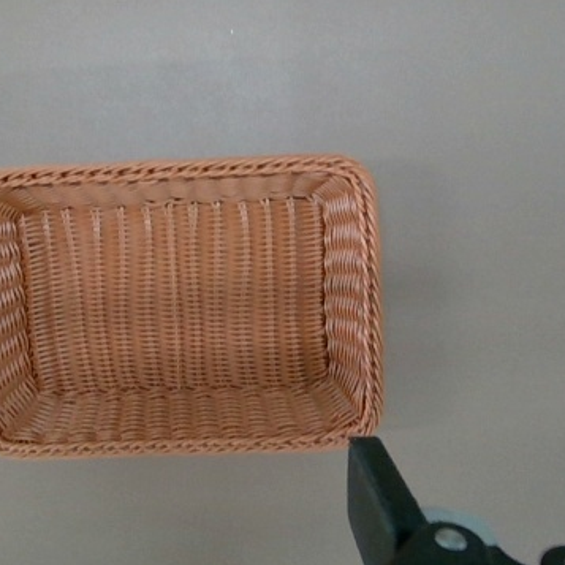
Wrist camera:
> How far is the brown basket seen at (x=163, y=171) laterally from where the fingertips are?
0.025 metres left
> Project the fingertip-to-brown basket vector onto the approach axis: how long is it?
0.332 metres
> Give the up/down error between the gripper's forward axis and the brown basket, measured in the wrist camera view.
0.071 metres up
